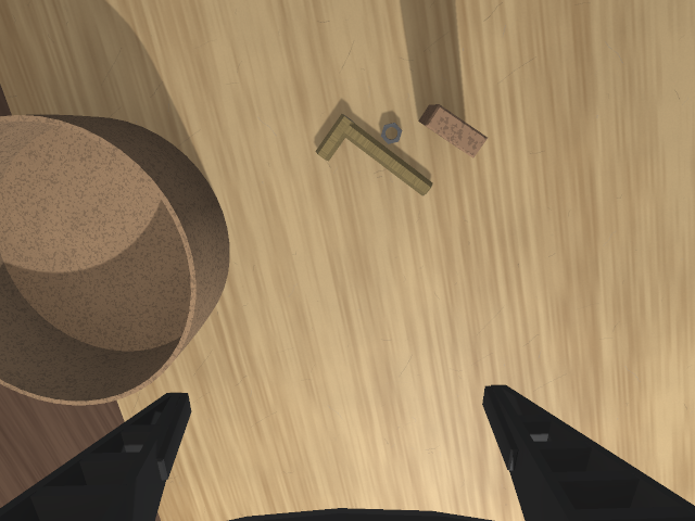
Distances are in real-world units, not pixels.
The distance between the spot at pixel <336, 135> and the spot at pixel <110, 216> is 0.136 metres.
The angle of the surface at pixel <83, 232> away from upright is 90 deg.
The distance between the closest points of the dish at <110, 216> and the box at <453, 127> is 0.114 metres.
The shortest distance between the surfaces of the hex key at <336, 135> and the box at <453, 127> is 0.020 metres.
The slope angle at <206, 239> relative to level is 89 deg.
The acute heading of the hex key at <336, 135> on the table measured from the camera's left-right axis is 36 deg.
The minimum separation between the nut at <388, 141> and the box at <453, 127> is 0.009 metres.
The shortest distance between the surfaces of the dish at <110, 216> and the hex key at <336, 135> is 0.061 metres.
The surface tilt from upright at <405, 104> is 90 deg.
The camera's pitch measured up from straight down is 18 deg.
